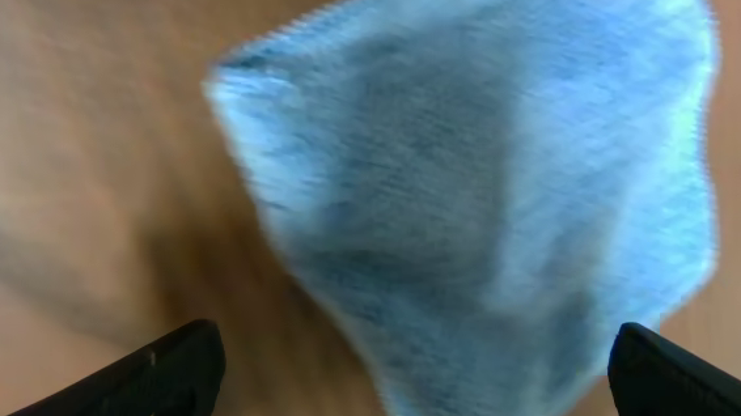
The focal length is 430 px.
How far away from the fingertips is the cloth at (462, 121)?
Roughly 0.057 metres.
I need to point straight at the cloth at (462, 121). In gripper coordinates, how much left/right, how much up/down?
Right 0.014 metres / up 0.040 metres.
